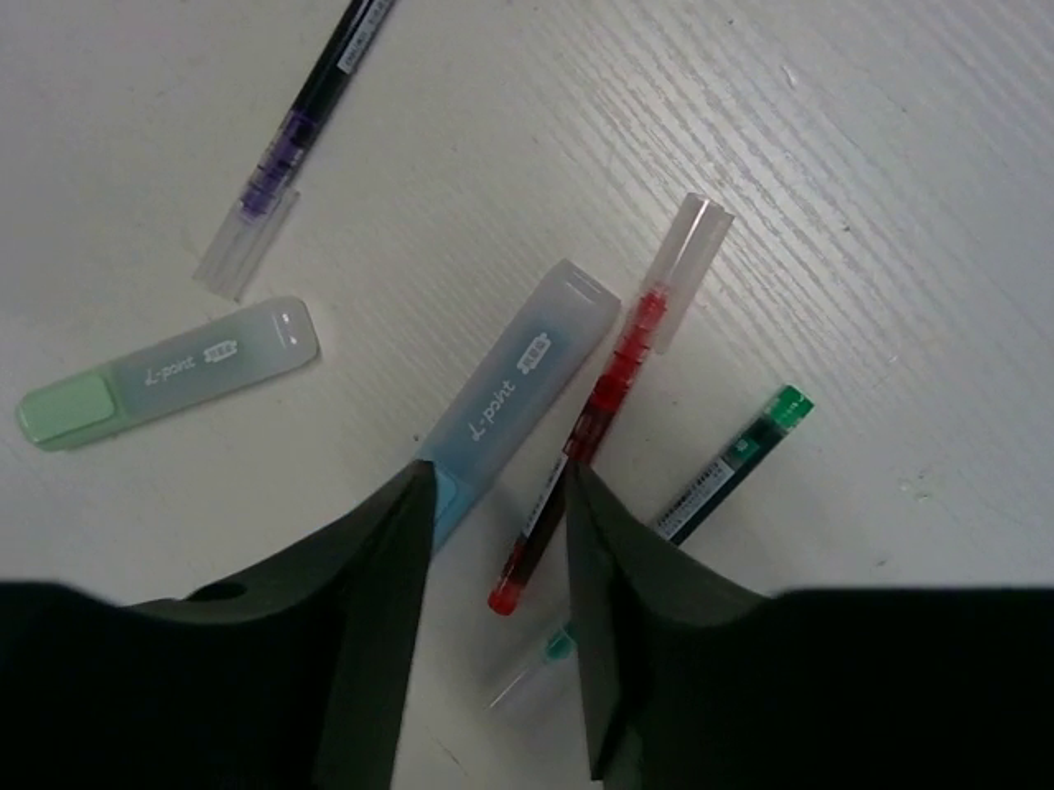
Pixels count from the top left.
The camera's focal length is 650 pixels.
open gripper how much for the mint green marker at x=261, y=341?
around 2.3 cm
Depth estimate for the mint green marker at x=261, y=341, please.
around 21.1 cm
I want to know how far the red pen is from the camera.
around 18.0 cm
